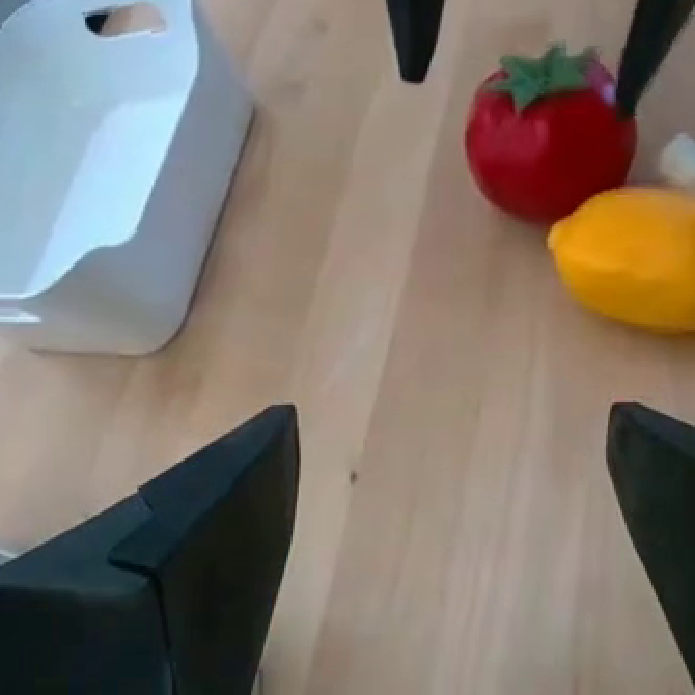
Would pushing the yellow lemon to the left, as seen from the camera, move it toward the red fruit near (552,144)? yes
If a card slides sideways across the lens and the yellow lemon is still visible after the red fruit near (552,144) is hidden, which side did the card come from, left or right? left
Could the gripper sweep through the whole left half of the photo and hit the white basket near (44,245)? yes
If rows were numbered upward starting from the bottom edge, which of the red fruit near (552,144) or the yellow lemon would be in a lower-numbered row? the yellow lemon
